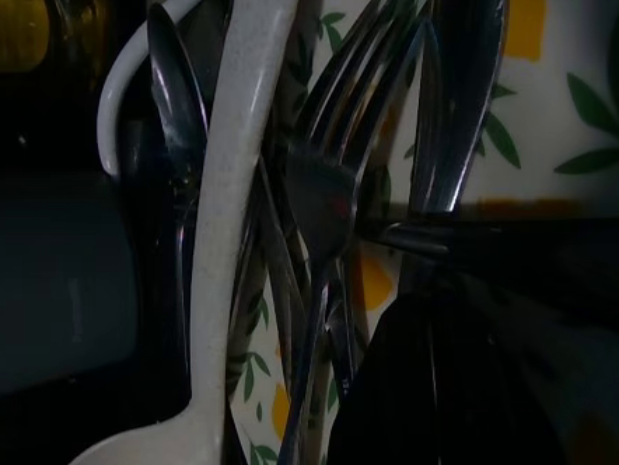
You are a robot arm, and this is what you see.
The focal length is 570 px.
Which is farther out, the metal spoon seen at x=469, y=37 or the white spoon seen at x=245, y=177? the white spoon
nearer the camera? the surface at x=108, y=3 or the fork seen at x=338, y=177 the fork seen at x=338, y=177
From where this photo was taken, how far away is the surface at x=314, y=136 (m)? 0.121m
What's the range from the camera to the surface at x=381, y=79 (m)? 0.109m
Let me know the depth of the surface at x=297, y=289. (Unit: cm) 13.6cm
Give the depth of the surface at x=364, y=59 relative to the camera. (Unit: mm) 113mm
